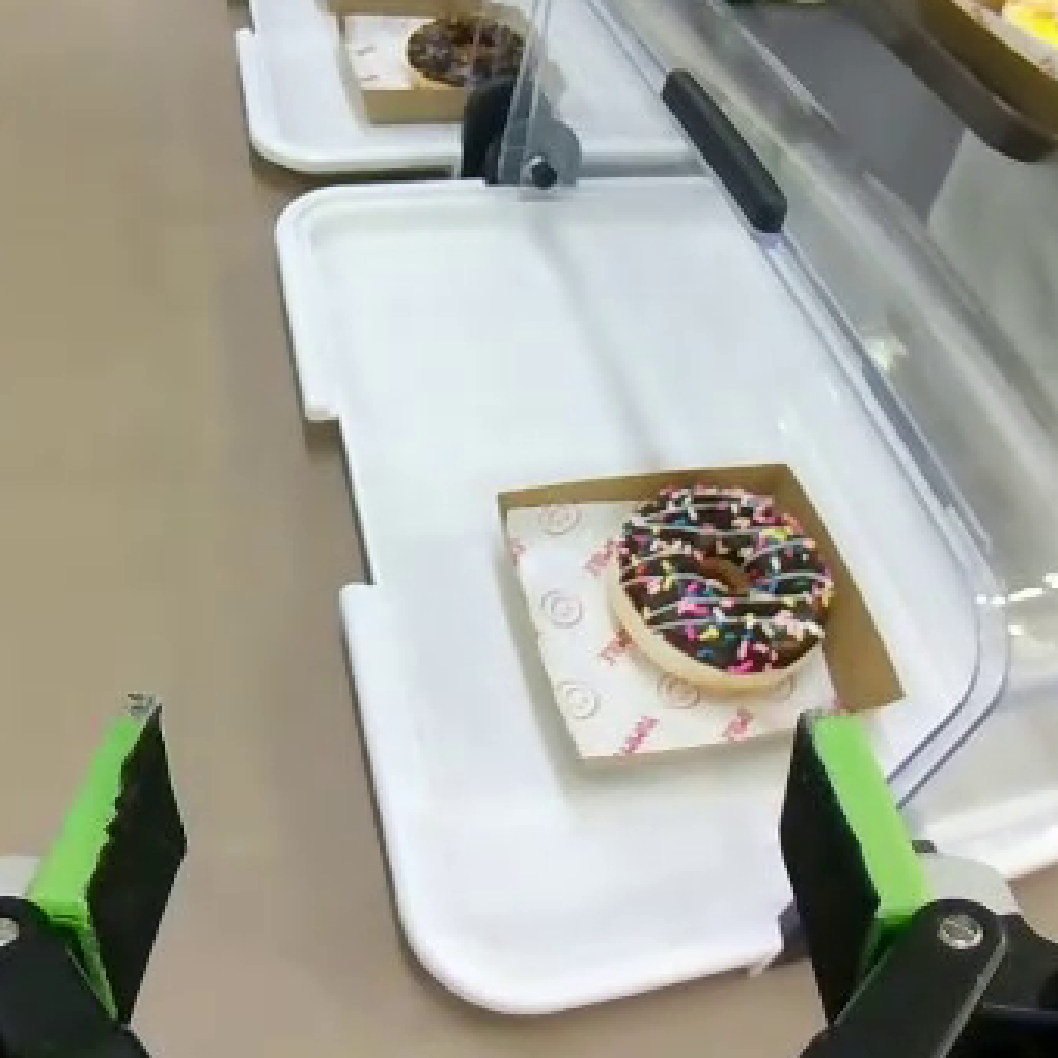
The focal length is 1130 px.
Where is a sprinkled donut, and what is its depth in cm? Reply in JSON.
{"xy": [720, 595], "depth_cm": 43.6}
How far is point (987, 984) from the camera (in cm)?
8.0
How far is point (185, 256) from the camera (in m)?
0.630
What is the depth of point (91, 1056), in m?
0.075
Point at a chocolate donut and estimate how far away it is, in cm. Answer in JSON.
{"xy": [452, 51], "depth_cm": 76.6}
